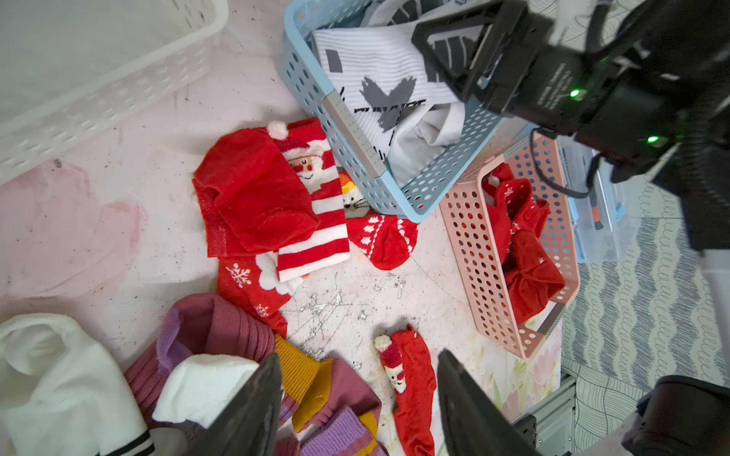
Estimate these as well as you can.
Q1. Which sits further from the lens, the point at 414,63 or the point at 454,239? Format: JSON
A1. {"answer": "point at 454,239"}

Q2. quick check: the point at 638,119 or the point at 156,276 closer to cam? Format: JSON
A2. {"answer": "point at 638,119"}

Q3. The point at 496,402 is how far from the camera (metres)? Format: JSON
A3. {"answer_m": 0.492}

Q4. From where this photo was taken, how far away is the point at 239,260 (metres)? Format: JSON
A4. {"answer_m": 0.236}

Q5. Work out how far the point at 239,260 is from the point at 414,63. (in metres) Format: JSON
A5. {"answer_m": 0.261}

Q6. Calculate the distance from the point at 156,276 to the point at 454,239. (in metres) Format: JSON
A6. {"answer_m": 0.373}

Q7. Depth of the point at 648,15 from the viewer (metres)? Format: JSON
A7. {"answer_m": 0.164}

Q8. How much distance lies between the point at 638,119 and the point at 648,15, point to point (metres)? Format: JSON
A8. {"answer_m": 0.061}

